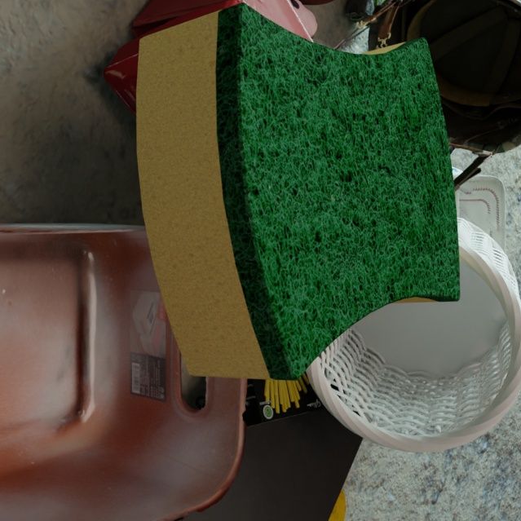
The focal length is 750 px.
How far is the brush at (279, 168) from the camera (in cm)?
48.6
